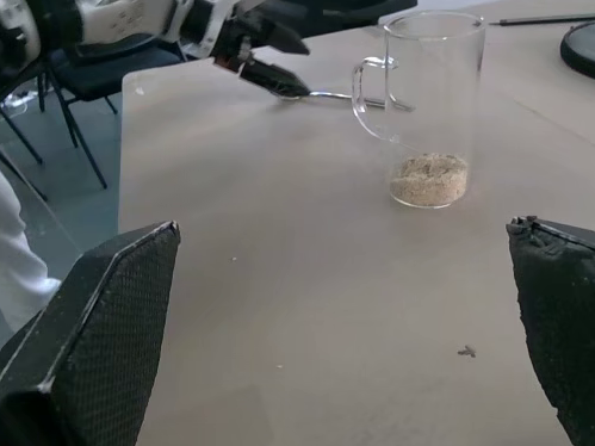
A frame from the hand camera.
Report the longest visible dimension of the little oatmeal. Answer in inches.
Best guess, 2 inches.
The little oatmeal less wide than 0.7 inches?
nope
